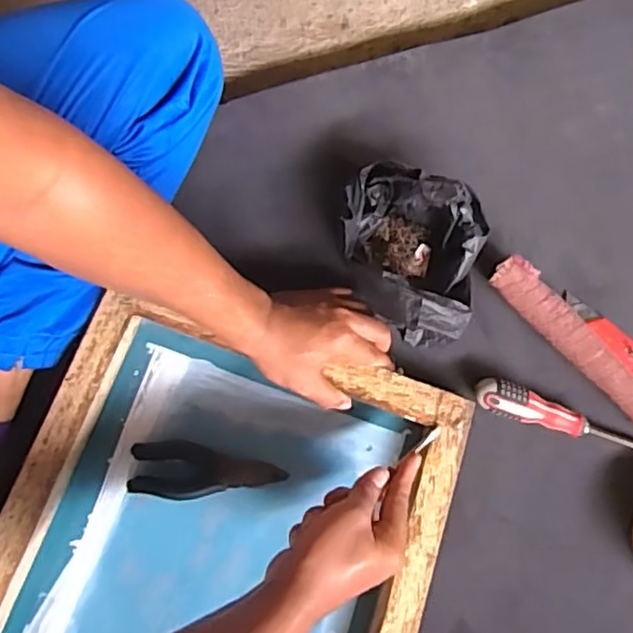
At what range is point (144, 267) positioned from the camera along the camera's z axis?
450 millimetres

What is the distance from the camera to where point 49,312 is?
0.577 m

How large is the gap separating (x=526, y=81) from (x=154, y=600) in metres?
0.664

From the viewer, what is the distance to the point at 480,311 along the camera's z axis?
63.2cm

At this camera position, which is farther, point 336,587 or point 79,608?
point 79,608

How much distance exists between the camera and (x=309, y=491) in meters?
0.615

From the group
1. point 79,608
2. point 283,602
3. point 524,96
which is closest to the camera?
point 283,602

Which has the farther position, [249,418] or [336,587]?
[249,418]

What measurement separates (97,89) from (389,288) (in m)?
0.313

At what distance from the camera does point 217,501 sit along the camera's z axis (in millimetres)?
612

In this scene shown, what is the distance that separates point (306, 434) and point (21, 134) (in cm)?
39.5

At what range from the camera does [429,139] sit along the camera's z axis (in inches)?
26.53

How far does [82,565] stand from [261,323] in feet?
0.899

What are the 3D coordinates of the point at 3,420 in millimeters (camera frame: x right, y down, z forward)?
(-284, 86, 586)

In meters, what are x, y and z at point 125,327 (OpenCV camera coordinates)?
(-0.185, 0.004, 0.606)

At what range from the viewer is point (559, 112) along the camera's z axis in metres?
0.672

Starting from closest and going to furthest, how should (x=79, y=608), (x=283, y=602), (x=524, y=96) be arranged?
(x=283, y=602) → (x=79, y=608) → (x=524, y=96)

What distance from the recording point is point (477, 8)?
28.93 inches

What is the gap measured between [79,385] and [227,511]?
182mm

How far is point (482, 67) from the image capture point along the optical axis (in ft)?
2.235

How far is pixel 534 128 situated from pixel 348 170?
0.224 m

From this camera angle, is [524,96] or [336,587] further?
[524,96]

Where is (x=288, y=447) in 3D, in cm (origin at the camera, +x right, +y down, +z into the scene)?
(-2.6, 11.9, 62.8)
